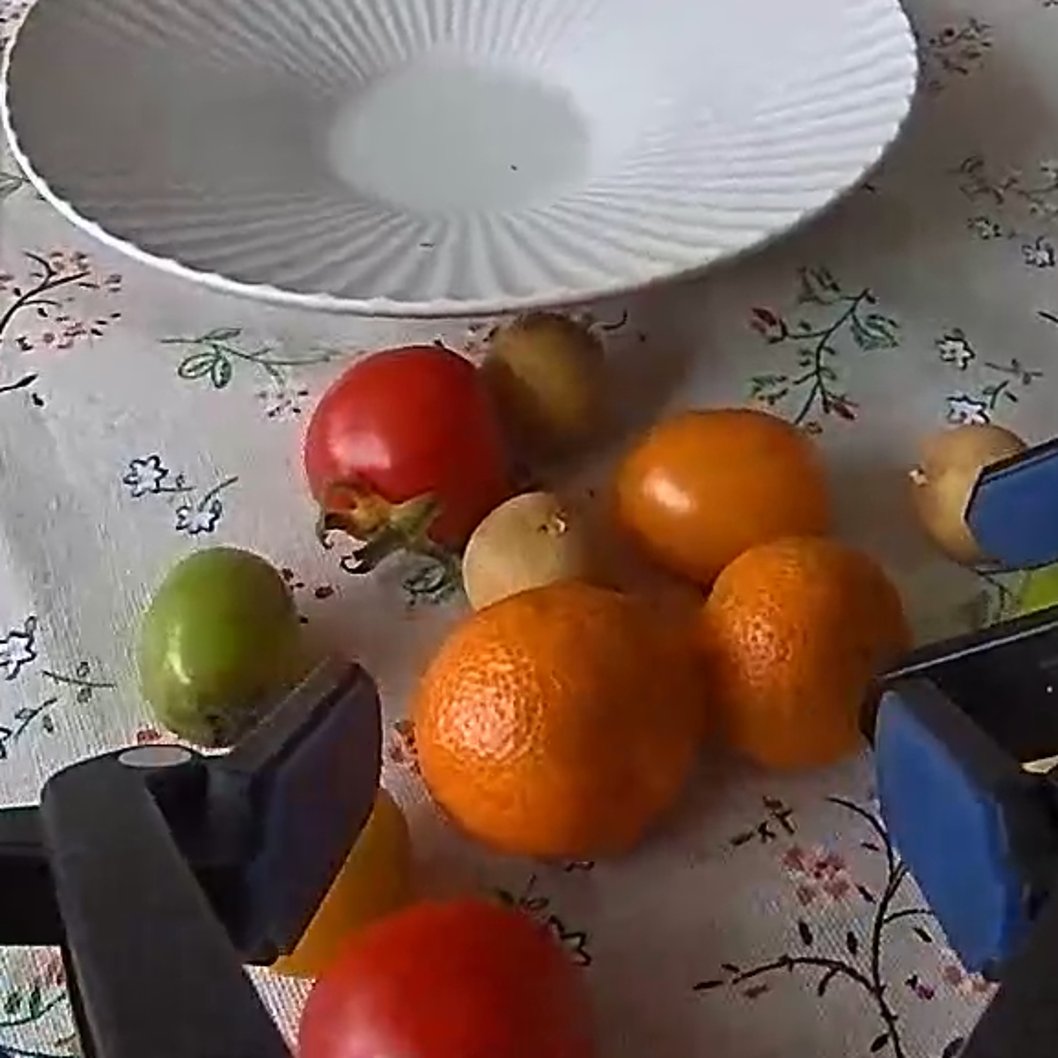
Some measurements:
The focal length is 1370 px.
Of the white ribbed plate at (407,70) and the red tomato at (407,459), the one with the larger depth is the white ribbed plate.
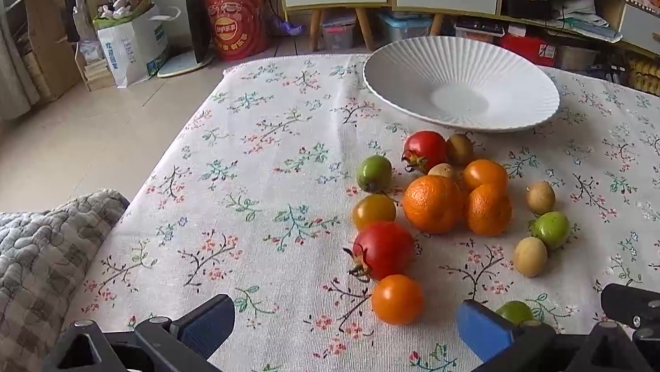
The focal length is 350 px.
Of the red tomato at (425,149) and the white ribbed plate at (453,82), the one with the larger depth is the white ribbed plate.
